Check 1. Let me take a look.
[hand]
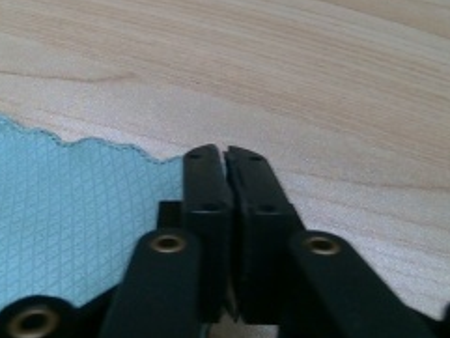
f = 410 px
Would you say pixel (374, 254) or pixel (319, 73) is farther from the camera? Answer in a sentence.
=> My answer is pixel (319, 73).
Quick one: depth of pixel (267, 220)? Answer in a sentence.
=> That's 76 mm.
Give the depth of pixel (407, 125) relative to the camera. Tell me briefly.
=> 131 mm.
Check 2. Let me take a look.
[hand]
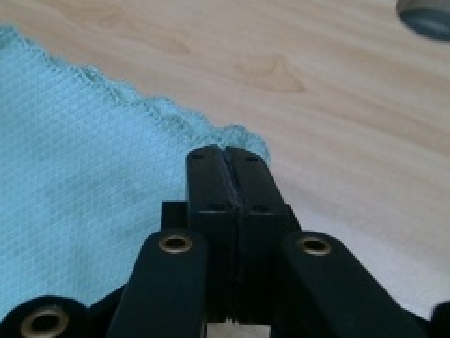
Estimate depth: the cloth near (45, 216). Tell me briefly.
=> Depth: 132 mm.
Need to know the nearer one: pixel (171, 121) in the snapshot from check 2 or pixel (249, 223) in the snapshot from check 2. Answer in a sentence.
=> The closer one is pixel (249, 223) in the snapshot from check 2.
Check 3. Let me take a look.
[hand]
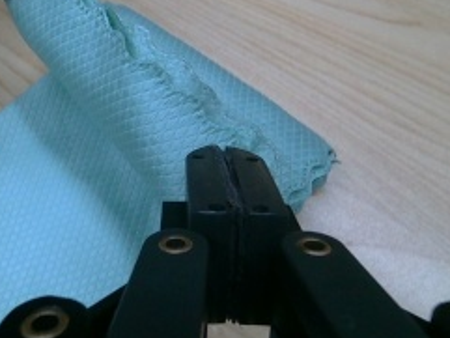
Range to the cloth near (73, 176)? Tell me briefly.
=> Estimated at 162 mm.
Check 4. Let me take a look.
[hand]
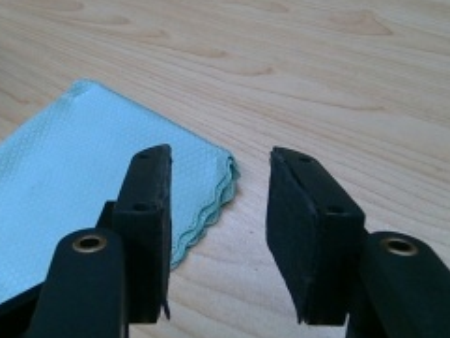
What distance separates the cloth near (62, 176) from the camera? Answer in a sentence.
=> Its depth is about 206 mm.
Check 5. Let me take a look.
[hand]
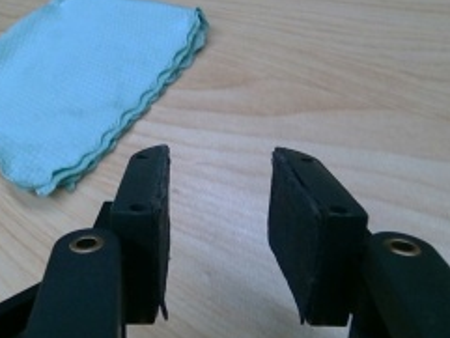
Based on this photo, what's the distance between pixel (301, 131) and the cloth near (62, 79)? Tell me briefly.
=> Best guess: 131 mm.
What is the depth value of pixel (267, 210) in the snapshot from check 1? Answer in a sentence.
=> It's 78 mm away.
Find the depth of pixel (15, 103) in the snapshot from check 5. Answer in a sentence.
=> It's 206 mm away.
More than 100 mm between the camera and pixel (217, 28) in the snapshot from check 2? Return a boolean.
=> True
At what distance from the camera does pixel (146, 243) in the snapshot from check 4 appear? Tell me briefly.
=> Depth: 75 mm.
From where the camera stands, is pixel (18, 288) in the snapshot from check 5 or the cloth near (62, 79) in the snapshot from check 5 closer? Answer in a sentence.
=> Pixel (18, 288) in the snapshot from check 5 is the nearer one.
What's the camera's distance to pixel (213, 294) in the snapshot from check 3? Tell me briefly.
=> Roughly 79 mm from the viewpoint.
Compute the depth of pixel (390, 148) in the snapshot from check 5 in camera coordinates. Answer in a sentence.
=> The camera is 158 mm from pixel (390, 148) in the snapshot from check 5.
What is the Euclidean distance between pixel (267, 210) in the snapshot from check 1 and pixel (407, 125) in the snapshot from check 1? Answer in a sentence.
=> I get 74 mm.
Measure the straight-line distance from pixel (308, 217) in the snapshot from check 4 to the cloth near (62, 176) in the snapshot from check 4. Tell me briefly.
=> About 166 mm.
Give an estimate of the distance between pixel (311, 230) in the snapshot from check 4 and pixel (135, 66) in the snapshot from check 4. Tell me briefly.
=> Close to 213 mm.
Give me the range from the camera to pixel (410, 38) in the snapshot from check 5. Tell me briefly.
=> Around 193 mm.
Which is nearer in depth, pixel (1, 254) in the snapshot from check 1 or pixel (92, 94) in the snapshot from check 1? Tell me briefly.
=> pixel (1, 254) in the snapshot from check 1
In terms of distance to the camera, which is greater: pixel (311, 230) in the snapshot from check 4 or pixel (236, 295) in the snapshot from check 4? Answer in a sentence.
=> Pixel (236, 295) in the snapshot from check 4 is the farther one.
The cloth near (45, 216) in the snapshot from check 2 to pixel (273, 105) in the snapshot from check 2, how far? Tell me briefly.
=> Approximately 124 mm.
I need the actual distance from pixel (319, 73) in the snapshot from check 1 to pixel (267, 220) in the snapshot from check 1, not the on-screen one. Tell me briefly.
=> Around 77 mm, point to point.
